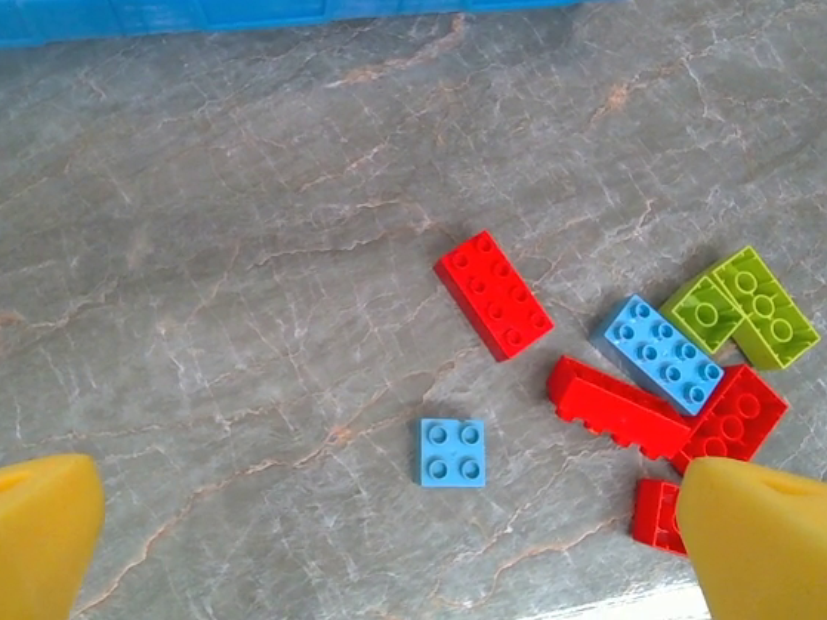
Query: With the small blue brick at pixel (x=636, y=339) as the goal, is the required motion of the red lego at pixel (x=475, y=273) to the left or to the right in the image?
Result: right
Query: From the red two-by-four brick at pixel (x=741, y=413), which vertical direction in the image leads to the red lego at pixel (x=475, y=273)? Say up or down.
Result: up
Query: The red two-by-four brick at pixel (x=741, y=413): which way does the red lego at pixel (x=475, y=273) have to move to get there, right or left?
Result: right
